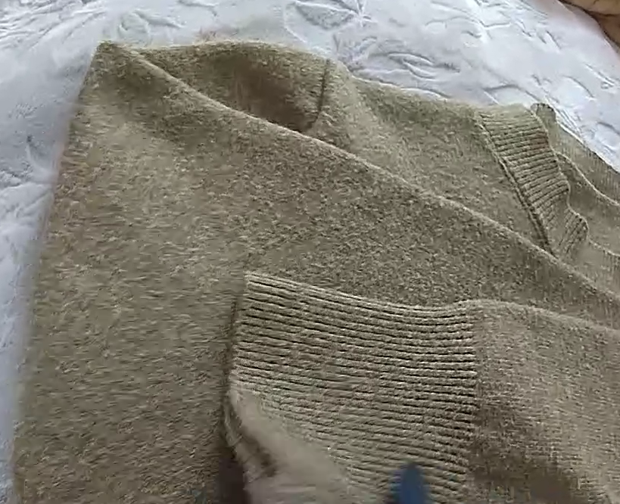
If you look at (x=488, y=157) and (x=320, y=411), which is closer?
(x=320, y=411)

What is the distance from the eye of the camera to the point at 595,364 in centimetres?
15.6

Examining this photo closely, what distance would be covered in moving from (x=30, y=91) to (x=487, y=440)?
0.201 metres

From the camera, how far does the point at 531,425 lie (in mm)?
126

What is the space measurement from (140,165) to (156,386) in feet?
0.228

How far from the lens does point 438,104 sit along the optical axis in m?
0.206

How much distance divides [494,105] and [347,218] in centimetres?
12.2

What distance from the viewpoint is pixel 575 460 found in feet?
0.418

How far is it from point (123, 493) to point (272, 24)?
0.626ft

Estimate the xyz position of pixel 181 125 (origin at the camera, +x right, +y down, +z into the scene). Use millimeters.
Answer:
(-44, -45, 154)

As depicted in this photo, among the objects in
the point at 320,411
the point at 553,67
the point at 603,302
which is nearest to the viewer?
the point at 320,411

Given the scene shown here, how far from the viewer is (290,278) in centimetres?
14.3

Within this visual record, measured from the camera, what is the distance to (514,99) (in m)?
0.232

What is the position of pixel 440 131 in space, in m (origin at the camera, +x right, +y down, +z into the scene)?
(0.056, -0.056, 0.201)

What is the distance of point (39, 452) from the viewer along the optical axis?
3.74 inches

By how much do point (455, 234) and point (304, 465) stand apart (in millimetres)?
101

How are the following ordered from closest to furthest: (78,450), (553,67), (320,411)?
(78,450) < (320,411) < (553,67)

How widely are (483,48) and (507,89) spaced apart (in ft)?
0.107

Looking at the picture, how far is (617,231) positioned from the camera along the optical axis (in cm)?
21.7

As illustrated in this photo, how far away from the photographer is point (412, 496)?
0.098 meters

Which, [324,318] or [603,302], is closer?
[324,318]

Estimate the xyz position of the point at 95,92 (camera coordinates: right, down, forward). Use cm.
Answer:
(-7.3, -5.8, 14.3)

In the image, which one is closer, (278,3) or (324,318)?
(324,318)
